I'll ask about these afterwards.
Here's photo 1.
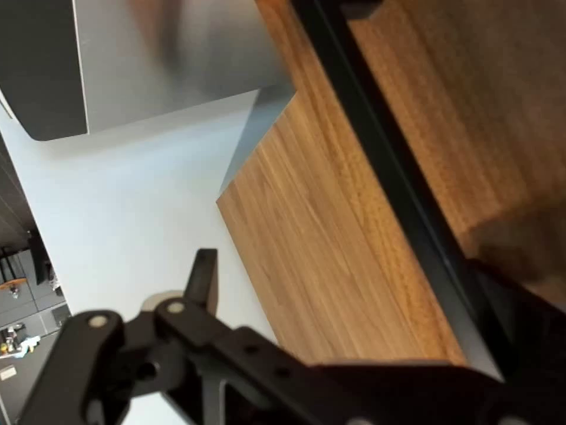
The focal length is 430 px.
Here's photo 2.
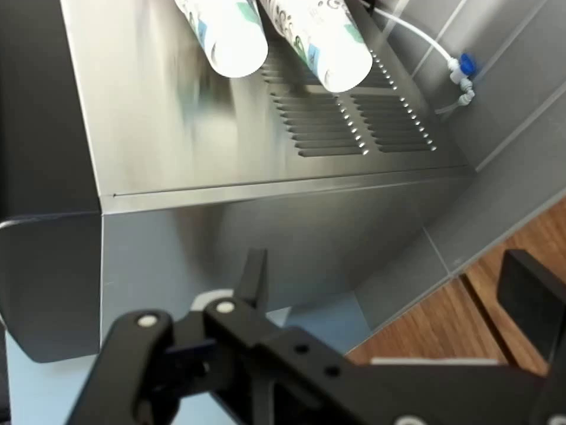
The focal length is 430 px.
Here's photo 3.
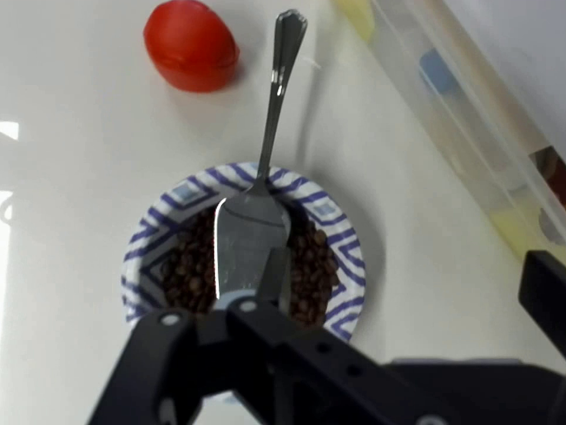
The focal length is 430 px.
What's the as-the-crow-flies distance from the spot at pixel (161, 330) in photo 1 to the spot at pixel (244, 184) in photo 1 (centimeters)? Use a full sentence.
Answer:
Measured point to point, the spot at pixel (161, 330) in photo 1 and the spot at pixel (244, 184) in photo 1 are 56.7 cm apart.
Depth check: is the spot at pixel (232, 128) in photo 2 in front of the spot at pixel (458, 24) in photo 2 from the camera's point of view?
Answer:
Yes.
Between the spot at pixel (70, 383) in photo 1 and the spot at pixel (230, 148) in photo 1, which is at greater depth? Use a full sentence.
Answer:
In terms of distance to the camera, between the spot at pixel (70, 383) in photo 1 and the spot at pixel (230, 148) in photo 1 the larger belongs to the spot at pixel (230, 148) in photo 1.
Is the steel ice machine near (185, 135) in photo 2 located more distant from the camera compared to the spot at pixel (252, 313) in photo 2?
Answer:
Yes.
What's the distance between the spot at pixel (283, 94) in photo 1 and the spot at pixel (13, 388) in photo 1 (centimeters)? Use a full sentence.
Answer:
The real-world distance between the spot at pixel (283, 94) in photo 1 and the spot at pixel (13, 388) in photo 1 is approximately 593.5 cm.
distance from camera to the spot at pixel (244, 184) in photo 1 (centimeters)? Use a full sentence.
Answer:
Measured from the camera, the spot at pixel (244, 184) in photo 1 is 66.9 cm away.
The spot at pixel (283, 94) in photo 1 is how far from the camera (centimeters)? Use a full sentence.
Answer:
The spot at pixel (283, 94) in photo 1 has a depth from the camera of 96.5 cm.
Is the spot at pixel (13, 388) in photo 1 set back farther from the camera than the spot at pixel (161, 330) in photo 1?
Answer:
Yes.
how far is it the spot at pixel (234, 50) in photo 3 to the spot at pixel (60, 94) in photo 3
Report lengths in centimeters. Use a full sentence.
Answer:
The spot at pixel (234, 50) in photo 3 and the spot at pixel (60, 94) in photo 3 are 12.8 cm apart.
